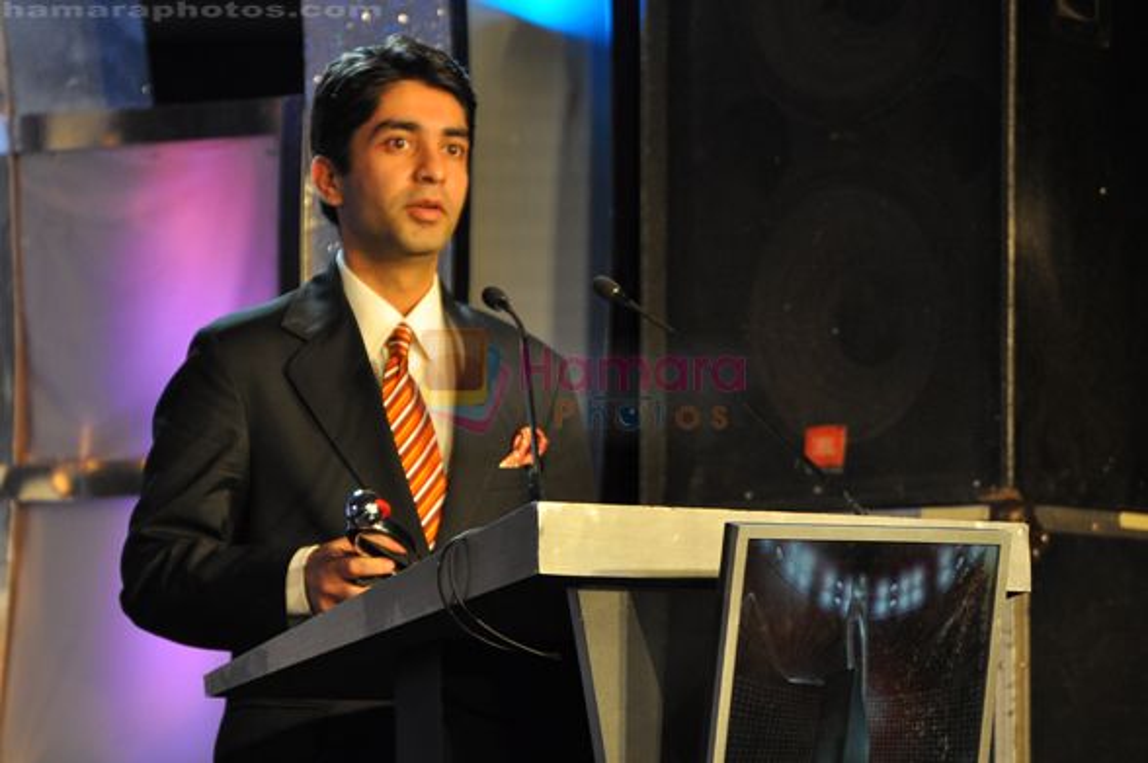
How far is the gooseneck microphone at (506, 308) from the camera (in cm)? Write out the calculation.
Edge pixels: (490, 285), (543, 499)
True span across the line of sight ≈ 22.0 cm
Span in pixels = √((543 − 490)² + (499 − 285)²) = 220 px
Focal length ≈ 4840 px
Depth = focal length × true span ÷ span in pixels = 4840 × 22.0 ÷ 220 = 484.0 cm
